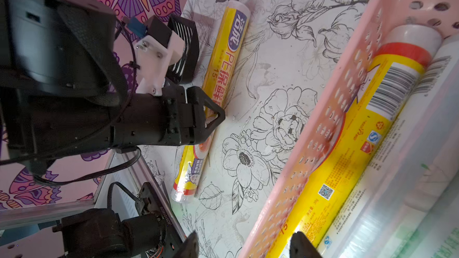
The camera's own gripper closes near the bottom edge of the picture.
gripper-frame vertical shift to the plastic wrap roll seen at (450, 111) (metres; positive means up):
+0.053
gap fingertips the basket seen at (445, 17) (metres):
0.202
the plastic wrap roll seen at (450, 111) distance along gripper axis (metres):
0.054
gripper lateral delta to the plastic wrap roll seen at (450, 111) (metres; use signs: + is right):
+0.138
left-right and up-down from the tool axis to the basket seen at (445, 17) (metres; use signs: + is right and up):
+0.144, +0.107
